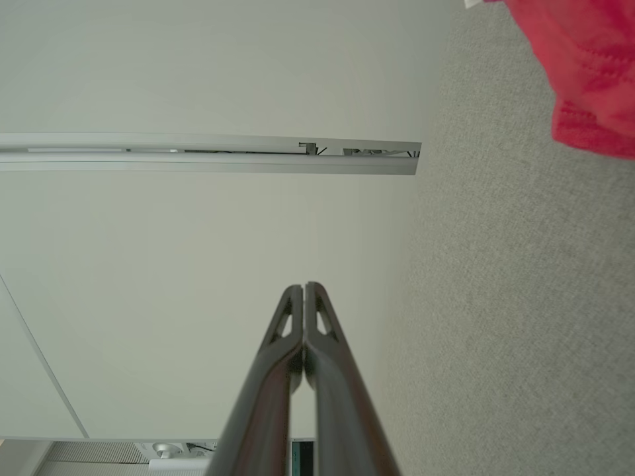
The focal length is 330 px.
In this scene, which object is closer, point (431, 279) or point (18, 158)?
point (431, 279)

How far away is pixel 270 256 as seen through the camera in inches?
25.51

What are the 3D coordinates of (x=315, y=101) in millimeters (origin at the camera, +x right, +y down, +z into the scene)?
(-3, -220, 527)

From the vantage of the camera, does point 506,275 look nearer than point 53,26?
Yes

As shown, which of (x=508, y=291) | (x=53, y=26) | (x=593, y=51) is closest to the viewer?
(x=593, y=51)

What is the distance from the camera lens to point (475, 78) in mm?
255

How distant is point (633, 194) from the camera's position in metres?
0.130

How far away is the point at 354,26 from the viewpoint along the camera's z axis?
1.598 feet

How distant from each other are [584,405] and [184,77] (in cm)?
57.9

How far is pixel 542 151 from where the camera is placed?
180 mm

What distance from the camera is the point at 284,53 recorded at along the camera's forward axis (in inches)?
19.30

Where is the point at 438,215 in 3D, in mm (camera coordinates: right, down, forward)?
(115, -21, 318)

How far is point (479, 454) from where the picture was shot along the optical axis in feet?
0.781

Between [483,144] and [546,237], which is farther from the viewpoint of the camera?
[483,144]

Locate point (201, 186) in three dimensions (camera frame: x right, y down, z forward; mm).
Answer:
(-209, -93, 576)

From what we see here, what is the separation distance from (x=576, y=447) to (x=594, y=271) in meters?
0.085

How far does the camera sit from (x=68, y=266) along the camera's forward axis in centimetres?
62.0

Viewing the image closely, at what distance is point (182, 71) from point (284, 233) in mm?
322

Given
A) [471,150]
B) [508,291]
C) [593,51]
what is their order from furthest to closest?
[471,150] > [508,291] > [593,51]

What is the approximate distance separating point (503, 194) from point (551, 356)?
9.9 centimetres

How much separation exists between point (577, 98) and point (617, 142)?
2.2 centimetres

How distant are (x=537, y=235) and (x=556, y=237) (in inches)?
0.55

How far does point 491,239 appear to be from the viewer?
0.226 m
